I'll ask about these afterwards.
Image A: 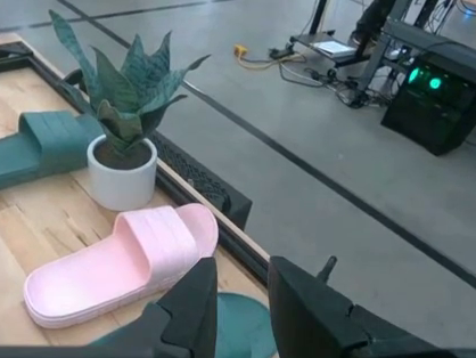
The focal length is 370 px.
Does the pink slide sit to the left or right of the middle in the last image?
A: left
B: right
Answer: A
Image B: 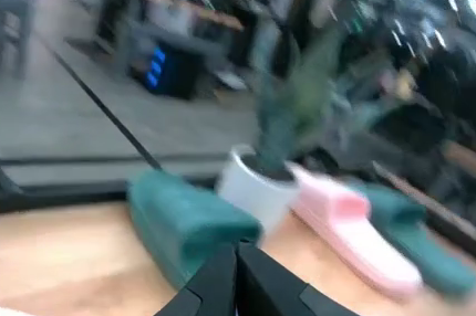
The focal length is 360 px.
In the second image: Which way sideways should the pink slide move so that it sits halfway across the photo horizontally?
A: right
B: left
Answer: B
